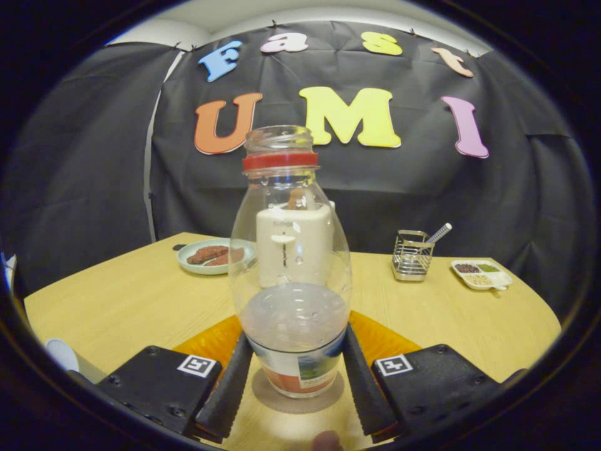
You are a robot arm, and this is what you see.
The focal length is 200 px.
Taking the spot at (376, 290) as the reference, how far behind it is the spot at (359, 141) in depth, in cm? Round it. Spell it out.
Answer: Twenty-five centimetres
I wonder if the spot at (133, 241) is further away from the camera than the spot at (345, 118). Answer yes or no.
Answer: Yes
how far behind the spot at (163, 346), depth-wise, is the spot at (157, 148), in cm? Round it. Spell it out.
Answer: Sixty-three centimetres
What depth would a depth sensor at the camera report for the spot at (375, 270), in cm? Round it. Spell it out.
Answer: Forty-three centimetres
What's the spatial distance between the spot at (359, 141) and the spot at (375, 270), in cm? Round it. Spell it out.
Answer: Forty-six centimetres
How far does the spot at (345, 118) sit from the spot at (376, 290), in cm? Round it. Spell it out.
Answer: Sixty-one centimetres
